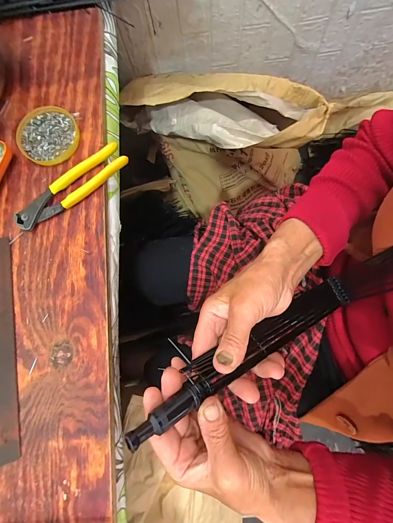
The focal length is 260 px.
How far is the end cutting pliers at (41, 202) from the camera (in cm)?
34.9
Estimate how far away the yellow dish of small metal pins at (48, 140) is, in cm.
36.7
